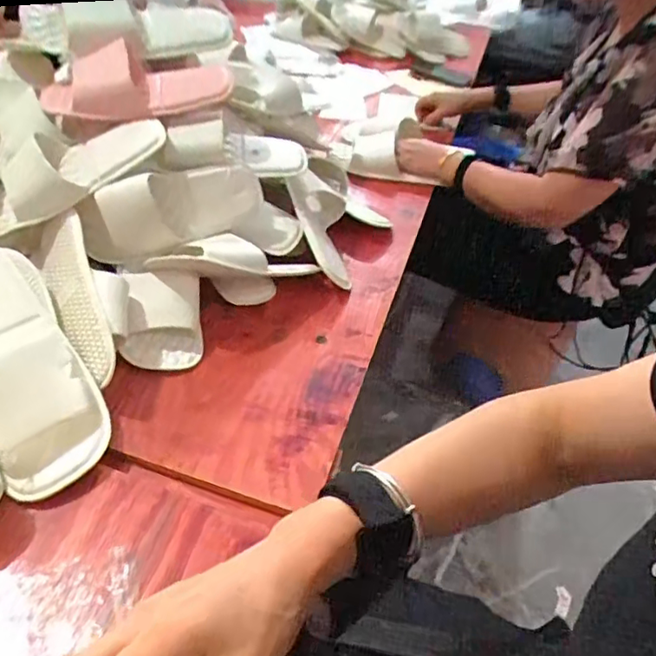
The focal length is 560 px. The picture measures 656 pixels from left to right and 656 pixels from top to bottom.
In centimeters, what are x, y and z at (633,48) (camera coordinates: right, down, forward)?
(42.1, -38.5, 78.3)

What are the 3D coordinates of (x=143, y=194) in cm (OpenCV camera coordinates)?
(-20.4, -14.7, 61.9)

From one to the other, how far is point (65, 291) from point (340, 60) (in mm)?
768

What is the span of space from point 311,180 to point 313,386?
0.293m

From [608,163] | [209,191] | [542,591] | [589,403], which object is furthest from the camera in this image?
[542,591]

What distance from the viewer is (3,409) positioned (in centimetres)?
50.4

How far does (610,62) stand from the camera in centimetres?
80.1

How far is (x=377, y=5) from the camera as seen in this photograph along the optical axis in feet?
3.137

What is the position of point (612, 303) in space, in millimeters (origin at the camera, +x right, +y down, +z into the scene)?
(518, -44, 1032)

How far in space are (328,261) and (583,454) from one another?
0.475m

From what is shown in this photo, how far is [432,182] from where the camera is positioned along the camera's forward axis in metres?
0.970

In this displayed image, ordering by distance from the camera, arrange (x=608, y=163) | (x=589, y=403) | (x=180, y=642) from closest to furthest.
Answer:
(x=180, y=642), (x=589, y=403), (x=608, y=163)

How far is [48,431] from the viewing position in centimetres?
52.2

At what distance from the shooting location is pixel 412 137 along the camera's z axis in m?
0.976

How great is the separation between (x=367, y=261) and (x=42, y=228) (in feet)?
1.405

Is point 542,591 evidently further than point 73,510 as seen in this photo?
Yes

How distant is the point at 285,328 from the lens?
0.710 metres

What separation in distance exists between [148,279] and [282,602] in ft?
1.465

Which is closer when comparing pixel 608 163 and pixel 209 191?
pixel 209 191

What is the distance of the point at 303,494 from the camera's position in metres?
0.554

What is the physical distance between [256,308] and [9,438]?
314mm

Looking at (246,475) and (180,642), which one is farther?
(246,475)

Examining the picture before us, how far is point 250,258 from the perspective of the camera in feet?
2.152
